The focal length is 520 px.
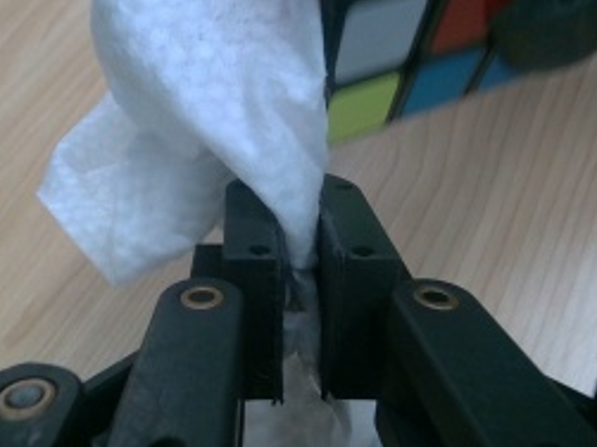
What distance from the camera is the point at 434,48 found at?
0.093 meters

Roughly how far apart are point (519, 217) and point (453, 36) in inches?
5.02

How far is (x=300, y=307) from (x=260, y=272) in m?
0.018

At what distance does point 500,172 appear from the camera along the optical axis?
8.36 inches

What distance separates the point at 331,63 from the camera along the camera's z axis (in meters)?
0.085

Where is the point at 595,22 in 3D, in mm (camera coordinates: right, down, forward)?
(50, -34, 91)

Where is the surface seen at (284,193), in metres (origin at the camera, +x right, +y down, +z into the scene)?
(-0.003, -0.005, 0.085)

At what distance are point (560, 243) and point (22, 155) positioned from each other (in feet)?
0.758

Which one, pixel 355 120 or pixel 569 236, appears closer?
pixel 355 120

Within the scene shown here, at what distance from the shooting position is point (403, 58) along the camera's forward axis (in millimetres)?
91

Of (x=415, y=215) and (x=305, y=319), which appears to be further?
(x=415, y=215)

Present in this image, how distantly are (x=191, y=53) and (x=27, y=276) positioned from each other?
6.39 inches

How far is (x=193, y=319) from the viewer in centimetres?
6.5

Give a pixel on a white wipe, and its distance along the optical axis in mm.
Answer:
[212, 91], 82 mm

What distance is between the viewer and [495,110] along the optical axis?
22.5cm

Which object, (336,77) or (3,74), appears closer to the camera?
(336,77)

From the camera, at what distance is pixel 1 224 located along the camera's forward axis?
216 millimetres

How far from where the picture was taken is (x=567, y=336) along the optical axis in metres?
0.184
